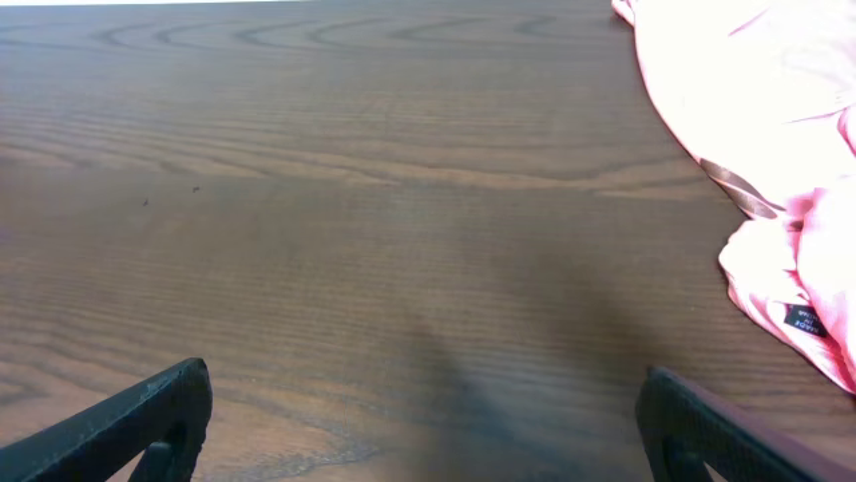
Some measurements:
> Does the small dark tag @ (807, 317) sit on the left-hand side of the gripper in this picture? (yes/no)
No.
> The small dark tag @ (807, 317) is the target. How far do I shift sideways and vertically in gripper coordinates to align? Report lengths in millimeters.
right 195 and down 56
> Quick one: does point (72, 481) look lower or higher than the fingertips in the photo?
Lower.
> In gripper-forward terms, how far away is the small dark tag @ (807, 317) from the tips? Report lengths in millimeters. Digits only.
112
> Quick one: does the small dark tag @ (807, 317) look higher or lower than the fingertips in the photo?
Higher.
